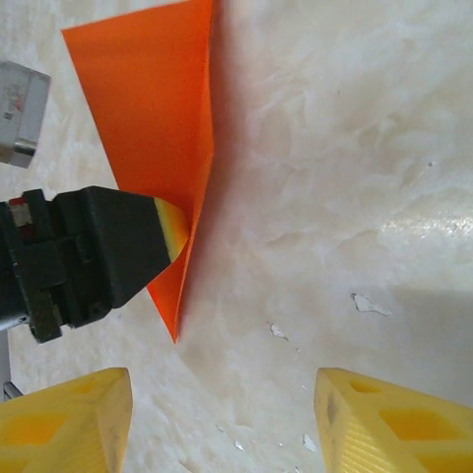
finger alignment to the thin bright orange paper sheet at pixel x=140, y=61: 44 mm left; 69 mm up
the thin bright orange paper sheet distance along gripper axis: 167 mm
